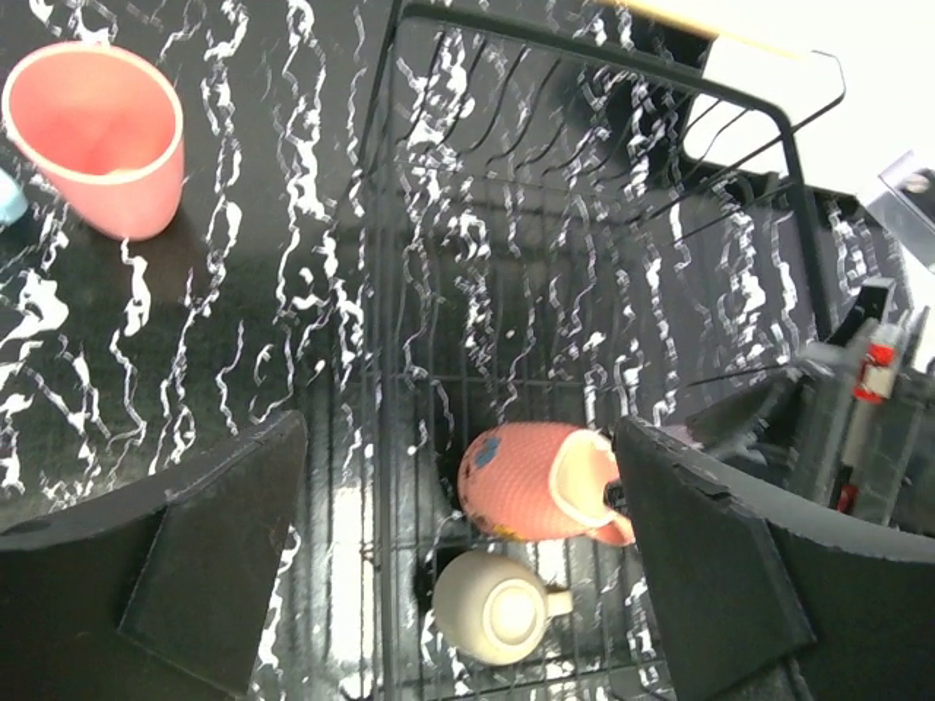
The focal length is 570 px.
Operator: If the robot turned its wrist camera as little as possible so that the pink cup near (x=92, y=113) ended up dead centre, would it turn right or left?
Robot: left
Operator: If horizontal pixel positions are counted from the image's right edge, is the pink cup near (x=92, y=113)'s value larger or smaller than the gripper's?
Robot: larger
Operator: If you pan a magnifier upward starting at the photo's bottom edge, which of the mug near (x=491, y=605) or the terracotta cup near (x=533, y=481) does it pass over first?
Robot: the mug
